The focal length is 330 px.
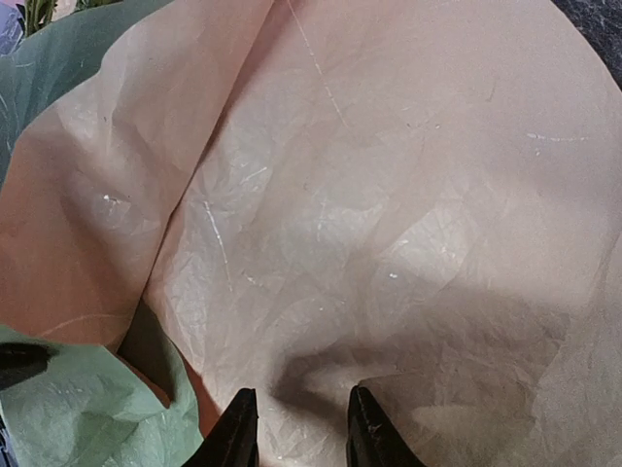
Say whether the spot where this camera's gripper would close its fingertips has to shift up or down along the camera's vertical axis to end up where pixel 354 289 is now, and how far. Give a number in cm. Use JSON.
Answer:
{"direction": "up", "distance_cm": 3.5}

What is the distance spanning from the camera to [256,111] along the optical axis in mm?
114

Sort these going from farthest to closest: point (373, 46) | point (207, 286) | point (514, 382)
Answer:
point (207, 286)
point (373, 46)
point (514, 382)

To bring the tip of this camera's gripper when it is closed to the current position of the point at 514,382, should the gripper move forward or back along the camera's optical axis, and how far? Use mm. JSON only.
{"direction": "back", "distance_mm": 17}

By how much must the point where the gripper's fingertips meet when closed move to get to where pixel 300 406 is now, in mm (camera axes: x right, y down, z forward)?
(-1, 6, 9)

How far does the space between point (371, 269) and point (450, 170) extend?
0.122 feet

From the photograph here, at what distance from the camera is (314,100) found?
0.105 metres

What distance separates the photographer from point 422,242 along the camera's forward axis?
0.091 m

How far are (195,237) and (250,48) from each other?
2.99 inches

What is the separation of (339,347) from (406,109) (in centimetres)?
7.6

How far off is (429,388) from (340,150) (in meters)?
0.078

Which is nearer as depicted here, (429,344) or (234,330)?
(429,344)

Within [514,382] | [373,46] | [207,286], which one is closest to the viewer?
[514,382]

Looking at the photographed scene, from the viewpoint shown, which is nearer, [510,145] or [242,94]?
[510,145]

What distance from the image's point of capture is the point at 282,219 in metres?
0.108

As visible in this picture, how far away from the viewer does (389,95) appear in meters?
0.096

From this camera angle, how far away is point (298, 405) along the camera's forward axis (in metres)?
0.103

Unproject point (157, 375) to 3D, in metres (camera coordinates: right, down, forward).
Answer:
(-0.064, 0.063, 0.130)

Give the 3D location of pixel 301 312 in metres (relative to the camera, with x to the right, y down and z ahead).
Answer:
(0.000, 0.025, 0.104)

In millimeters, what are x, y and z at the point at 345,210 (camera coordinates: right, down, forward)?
(13, -7, 100)

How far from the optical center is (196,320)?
0.396 ft

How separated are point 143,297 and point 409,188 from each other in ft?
0.384

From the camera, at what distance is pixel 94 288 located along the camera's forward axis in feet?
0.367

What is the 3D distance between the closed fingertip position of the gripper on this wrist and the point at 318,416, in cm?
1.2

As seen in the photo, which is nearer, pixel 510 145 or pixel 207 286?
pixel 510 145

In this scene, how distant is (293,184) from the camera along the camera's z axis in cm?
10.7

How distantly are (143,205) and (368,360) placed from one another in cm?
9.9
